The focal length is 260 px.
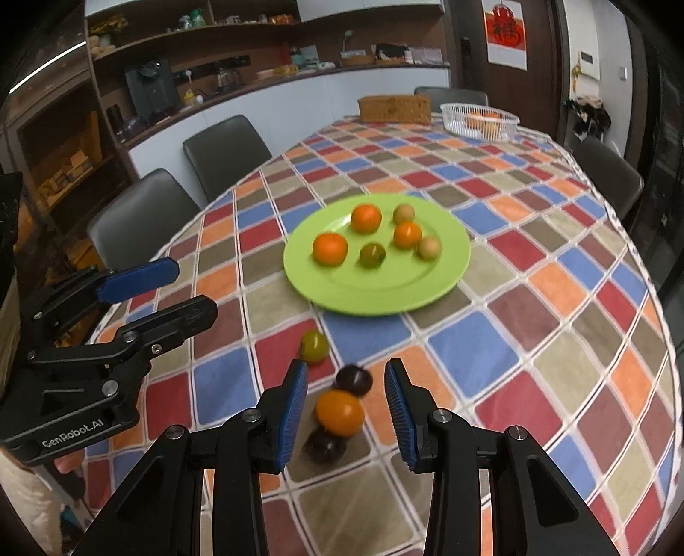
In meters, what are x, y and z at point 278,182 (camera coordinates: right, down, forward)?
(-0.147, -0.247, 0.529)

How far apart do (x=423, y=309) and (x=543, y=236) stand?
0.239 m

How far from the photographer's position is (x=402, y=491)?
0.488 ft

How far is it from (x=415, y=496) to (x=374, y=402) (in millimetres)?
85

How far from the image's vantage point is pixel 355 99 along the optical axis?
5.222 feet

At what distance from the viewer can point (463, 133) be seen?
0.630 meters

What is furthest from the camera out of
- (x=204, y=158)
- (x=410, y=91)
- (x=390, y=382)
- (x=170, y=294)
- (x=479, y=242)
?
(x=410, y=91)

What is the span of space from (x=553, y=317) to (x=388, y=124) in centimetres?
83.9

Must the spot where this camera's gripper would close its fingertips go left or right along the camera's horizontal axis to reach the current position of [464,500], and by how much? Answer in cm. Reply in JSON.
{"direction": "right", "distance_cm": 2.7}

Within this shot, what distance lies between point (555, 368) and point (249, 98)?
4.996 feet

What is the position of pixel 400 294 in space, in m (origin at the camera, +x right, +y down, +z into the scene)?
(0.053, -0.001, 0.251)

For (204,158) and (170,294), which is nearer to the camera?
(170,294)

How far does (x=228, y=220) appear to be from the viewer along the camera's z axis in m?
0.450

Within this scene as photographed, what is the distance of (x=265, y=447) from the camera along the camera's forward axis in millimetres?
70

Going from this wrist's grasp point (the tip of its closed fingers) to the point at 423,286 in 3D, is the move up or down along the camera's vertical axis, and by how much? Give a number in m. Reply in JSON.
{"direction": "up", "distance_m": 0.045}

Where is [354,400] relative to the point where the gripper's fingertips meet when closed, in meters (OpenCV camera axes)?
(0.005, 0.039, 0.051)

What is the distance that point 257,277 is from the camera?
1.060 ft

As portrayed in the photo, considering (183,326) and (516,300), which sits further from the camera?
(516,300)

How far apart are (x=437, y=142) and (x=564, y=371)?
639 mm

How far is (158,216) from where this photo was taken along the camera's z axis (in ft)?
2.244

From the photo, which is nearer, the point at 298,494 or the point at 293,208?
the point at 298,494

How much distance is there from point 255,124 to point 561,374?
150.4cm

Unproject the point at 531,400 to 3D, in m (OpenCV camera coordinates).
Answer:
(0.158, 0.090, 0.171)

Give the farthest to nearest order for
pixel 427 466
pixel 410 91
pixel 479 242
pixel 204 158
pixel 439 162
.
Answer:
pixel 410 91, pixel 204 158, pixel 439 162, pixel 479 242, pixel 427 466

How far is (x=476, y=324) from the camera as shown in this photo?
0.760 feet

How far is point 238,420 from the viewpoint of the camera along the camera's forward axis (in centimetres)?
7.4

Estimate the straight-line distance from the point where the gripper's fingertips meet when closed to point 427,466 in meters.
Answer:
0.070
